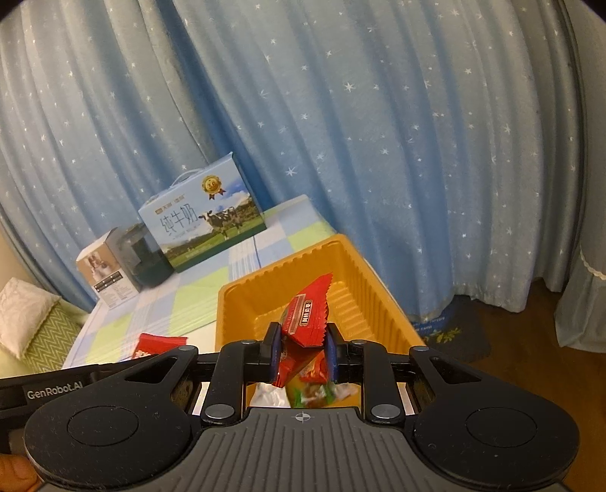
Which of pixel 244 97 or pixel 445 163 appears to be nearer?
pixel 244 97

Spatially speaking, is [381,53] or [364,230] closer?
[381,53]

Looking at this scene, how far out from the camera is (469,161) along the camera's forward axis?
2.610 ft

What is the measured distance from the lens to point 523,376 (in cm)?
78.9

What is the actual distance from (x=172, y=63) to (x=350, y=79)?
1.670 ft

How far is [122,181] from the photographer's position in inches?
34.54

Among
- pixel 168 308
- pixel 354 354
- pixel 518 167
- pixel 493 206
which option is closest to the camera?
pixel 354 354

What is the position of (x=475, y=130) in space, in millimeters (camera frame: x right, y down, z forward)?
(551, -421, 713)

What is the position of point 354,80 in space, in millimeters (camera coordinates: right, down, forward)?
(143, -499, 656)

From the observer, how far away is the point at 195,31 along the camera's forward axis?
554 mm

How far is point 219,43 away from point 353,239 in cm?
75.4

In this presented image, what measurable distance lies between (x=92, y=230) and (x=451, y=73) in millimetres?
1490

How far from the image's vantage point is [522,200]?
728 millimetres

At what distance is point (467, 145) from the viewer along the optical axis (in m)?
0.763

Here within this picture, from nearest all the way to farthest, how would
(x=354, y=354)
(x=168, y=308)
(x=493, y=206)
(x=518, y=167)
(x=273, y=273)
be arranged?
(x=354, y=354) < (x=273, y=273) < (x=168, y=308) < (x=518, y=167) < (x=493, y=206)

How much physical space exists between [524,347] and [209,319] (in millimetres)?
1181

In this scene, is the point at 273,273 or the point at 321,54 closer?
the point at 273,273

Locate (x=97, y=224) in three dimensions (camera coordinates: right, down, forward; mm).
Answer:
(-892, -163, 996)

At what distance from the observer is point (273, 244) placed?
637mm

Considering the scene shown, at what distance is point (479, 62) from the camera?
555 mm

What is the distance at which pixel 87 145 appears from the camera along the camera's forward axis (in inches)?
30.94

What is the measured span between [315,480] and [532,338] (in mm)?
1314

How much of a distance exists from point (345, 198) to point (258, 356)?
32.47 inches
